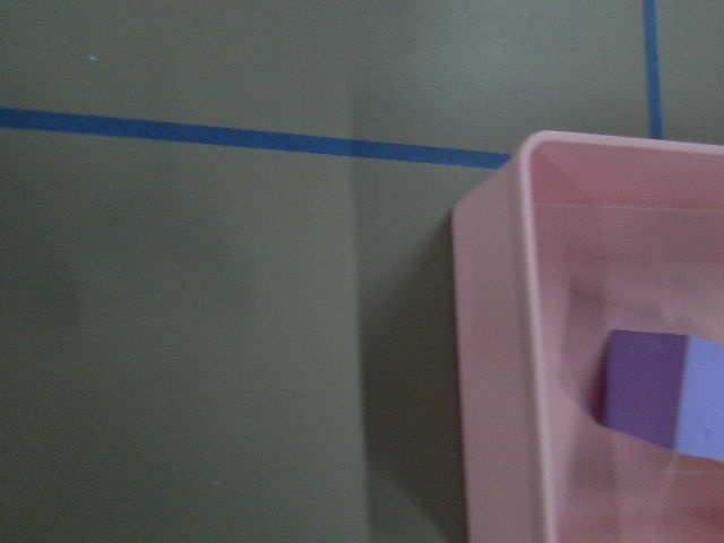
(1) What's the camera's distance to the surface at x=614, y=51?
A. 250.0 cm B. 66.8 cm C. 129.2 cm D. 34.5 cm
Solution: D. 34.5 cm
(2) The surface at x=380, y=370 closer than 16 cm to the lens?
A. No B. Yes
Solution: A. No
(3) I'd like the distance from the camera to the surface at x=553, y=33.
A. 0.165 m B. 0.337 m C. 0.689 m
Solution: B. 0.337 m
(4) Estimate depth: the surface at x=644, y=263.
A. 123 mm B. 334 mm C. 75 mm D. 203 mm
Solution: B. 334 mm
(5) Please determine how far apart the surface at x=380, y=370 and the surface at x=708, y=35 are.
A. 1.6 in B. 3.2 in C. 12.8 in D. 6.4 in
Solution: C. 12.8 in
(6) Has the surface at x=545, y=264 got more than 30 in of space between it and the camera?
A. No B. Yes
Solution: A. No
